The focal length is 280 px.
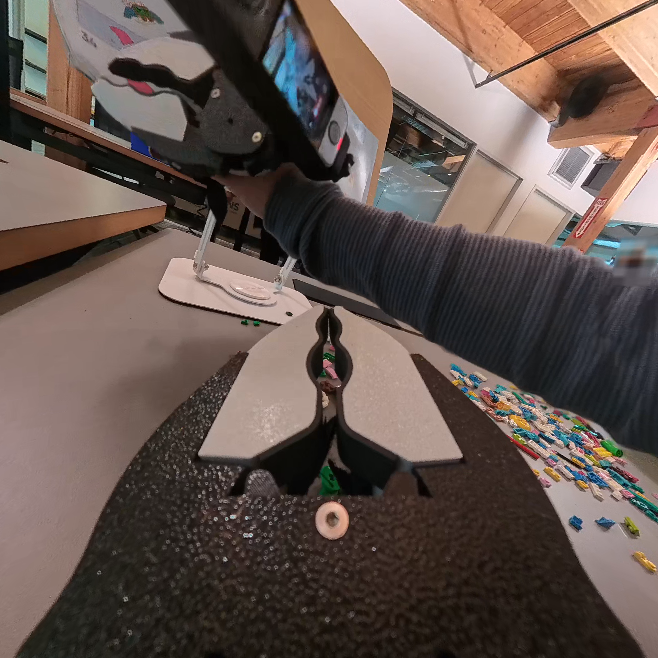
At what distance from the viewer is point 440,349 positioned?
59.3 cm

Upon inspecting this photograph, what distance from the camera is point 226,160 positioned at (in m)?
0.180

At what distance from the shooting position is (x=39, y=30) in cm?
271.4

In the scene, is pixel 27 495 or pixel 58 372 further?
pixel 58 372

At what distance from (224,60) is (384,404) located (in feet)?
0.521

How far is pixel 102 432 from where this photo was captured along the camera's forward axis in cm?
15.6

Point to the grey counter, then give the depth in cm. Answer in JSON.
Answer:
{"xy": [89, 356], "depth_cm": 19.9}

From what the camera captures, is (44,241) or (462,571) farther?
(44,241)

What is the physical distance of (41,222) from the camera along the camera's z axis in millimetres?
246

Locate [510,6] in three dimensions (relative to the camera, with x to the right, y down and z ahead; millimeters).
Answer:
(1906, -3380, 2895)

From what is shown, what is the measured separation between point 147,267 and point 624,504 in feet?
2.149

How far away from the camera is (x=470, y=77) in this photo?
3357mm

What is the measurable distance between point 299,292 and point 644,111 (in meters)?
4.685

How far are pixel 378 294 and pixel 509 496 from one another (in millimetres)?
169

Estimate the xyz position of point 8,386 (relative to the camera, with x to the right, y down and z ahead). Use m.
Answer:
(-0.182, 0.033, 0.157)

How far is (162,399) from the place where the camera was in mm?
193

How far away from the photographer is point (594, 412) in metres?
0.179

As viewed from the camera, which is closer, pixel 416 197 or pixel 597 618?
pixel 597 618
